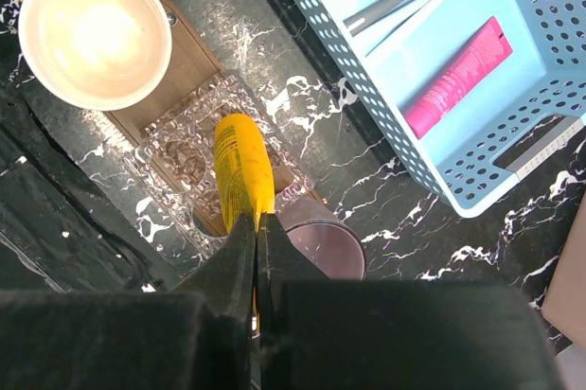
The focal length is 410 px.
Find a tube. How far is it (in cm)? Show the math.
Location: (485, 53)
Endpoints: (447, 68), (470, 91)
Apparent size = √((470 − 447)² + (91 − 68)²) = 33 px
Actual size ≈ 3.3 cm
Distance from the camera = focal length × actual size ÷ apparent size = 410 × 3.3 ÷ 33 = 41.0 cm
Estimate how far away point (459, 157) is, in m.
0.432
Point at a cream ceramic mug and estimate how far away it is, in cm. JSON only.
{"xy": [94, 30], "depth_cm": 23.3}
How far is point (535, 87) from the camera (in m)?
0.439
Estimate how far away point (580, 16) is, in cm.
37.0
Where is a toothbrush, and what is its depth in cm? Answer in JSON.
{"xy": [370, 15], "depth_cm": 38.0}
